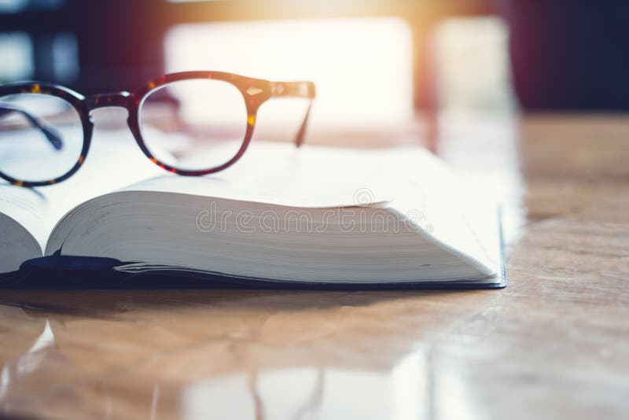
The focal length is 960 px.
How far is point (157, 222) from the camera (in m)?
0.349
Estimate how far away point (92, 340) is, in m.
0.306
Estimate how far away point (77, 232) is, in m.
0.351
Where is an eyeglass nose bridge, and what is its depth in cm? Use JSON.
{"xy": [108, 101], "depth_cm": 41.3}
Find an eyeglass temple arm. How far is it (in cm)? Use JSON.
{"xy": [296, 93], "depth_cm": 43.0}
